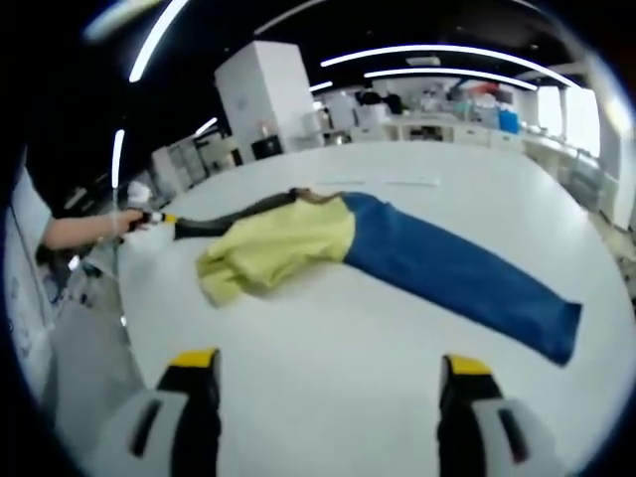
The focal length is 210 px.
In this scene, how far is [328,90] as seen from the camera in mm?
4641

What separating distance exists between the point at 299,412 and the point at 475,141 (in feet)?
8.034

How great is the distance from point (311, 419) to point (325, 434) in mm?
17

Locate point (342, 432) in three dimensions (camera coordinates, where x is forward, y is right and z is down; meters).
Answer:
(0.113, 0.012, 0.131)

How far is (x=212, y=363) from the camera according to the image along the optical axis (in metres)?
0.084

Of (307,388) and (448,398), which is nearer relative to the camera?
(448,398)

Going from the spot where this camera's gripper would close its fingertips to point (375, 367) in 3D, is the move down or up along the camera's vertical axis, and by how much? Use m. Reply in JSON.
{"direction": "down", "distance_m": 0.037}

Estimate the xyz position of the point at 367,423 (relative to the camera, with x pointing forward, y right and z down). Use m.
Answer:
(0.115, 0.030, 0.124)

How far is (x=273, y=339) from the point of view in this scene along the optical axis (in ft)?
0.647

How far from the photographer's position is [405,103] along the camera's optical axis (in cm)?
445.3

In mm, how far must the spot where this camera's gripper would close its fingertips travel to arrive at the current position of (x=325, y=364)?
55

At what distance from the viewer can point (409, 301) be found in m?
0.196

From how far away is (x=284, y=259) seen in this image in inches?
9.96

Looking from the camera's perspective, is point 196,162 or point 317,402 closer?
point 317,402

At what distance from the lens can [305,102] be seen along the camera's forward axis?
261.8 centimetres

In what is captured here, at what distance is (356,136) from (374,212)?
2237 mm

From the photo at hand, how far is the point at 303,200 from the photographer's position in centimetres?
43.2

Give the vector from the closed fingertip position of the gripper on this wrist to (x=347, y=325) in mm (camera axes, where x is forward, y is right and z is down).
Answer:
(65, 9, 11)

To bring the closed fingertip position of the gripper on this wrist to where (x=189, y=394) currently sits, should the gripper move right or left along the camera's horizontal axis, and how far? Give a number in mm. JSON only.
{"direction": "left", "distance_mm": 67}

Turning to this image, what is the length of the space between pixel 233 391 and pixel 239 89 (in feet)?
11.174

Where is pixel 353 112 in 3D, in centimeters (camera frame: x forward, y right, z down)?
(200.4, 31.4, -168.1)

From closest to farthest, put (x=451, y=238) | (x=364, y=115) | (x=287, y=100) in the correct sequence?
1. (x=451, y=238)
2. (x=364, y=115)
3. (x=287, y=100)

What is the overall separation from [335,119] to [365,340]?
2.621 metres

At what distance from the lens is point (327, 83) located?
449.5cm

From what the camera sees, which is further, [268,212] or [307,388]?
[268,212]

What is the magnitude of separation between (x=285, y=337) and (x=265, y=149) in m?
2.754

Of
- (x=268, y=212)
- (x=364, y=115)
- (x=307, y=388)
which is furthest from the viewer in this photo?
(x=364, y=115)
